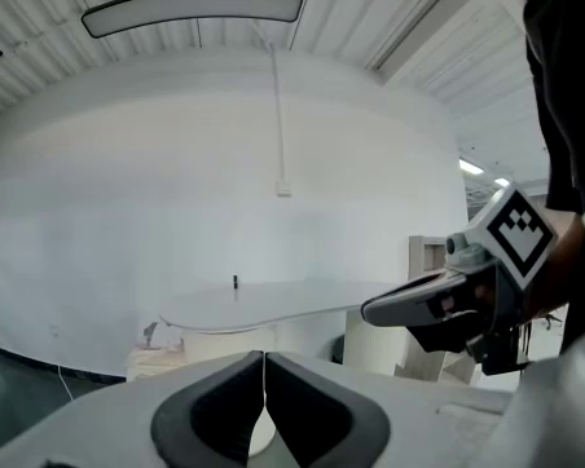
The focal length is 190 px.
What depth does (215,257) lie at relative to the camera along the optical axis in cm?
107.0

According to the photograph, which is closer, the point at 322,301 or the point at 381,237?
the point at 322,301

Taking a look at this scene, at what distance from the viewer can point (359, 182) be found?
4.558ft

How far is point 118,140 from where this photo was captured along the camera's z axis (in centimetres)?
93.8

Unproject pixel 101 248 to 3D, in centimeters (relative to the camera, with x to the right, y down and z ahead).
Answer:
(-116.5, 6.0, 86.7)

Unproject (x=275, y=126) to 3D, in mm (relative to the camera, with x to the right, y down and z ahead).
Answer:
(-101, -730, 1248)

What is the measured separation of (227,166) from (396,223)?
128.1cm

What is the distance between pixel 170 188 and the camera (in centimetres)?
102.6

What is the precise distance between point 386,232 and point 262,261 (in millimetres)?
943

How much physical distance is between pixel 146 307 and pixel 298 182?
123.0cm

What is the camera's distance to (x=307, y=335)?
1197mm

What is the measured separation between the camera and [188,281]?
3.323ft

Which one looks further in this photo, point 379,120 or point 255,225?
point 379,120

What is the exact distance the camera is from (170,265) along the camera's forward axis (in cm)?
99.0

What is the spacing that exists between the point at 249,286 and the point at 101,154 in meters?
1.322

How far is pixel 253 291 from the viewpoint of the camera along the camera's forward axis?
0.946 m

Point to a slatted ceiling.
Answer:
[31,22]

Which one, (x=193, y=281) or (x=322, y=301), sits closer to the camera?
(x=322, y=301)
